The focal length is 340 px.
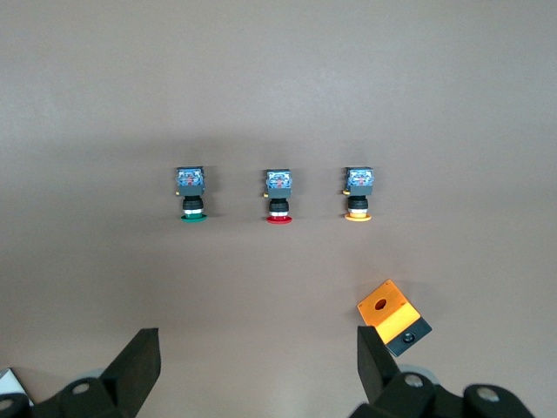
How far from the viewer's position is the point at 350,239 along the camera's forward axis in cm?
53.0

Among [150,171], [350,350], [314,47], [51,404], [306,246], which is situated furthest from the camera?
[350,350]

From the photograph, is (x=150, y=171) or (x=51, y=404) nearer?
(x=51, y=404)

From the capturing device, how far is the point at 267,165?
493mm

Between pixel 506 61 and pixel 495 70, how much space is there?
0.058 ft

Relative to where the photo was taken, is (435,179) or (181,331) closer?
(435,179)

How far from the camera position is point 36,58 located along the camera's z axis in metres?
0.439

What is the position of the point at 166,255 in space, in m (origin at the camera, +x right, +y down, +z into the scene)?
(-0.177, 0.070, 0.523)

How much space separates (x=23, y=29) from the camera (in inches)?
16.89

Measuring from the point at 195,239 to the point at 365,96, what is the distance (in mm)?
327

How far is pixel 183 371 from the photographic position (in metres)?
0.581

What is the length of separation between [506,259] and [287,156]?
1.322ft

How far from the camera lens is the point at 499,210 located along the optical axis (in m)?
0.529

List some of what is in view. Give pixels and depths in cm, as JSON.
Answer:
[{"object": "green-capped button", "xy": [191, 196], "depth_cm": 47.9}, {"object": "orange box", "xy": [393, 315], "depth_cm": 48.6}, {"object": "yellow-capped button", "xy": [358, 196], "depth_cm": 49.2}]

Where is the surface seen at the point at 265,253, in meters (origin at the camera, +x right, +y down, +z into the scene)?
(-0.025, 0.068, 0.530)

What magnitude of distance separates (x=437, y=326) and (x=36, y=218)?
2.196ft

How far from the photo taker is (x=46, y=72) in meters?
0.444

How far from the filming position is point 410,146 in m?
0.495
